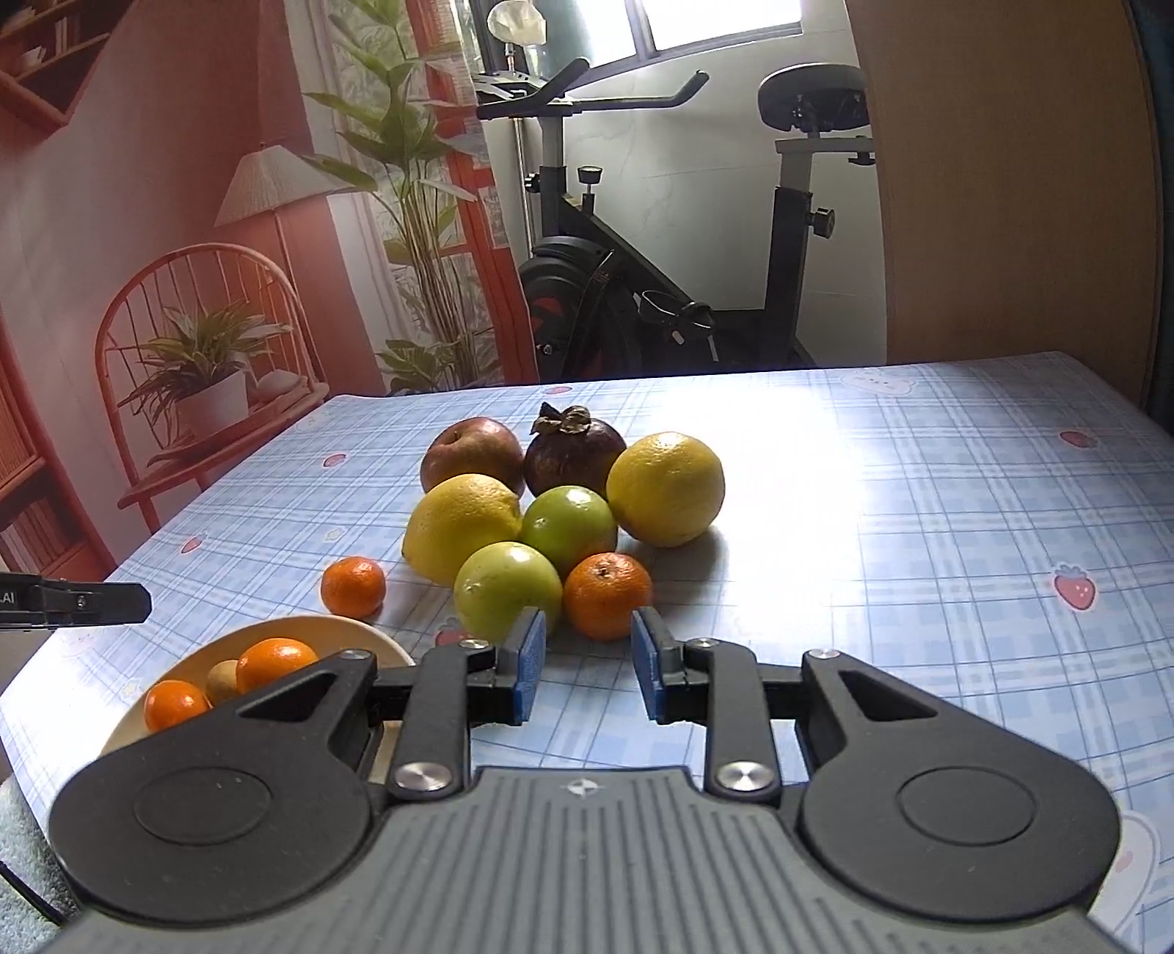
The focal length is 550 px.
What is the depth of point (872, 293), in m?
1.023
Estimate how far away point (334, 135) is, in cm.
80.0
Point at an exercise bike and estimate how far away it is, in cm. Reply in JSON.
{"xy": [605, 312], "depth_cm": 118.3}
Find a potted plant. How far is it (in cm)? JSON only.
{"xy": [197, 365], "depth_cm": 75.6}
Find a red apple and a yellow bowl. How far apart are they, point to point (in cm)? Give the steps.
Red apple: at (478, 445), depth: about 30.4 cm
Yellow bowl: at (328, 634), depth: about 23.2 cm
Gap across the image: about 11.1 cm
Depth gap = 30.4 - 23.2 = 7.2 cm
Distance = sqrt(gap across the image^2 + depth gap^2) = sqrt(11.1^2 + 7.2^2) = 13.2 cm
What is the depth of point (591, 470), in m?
0.292
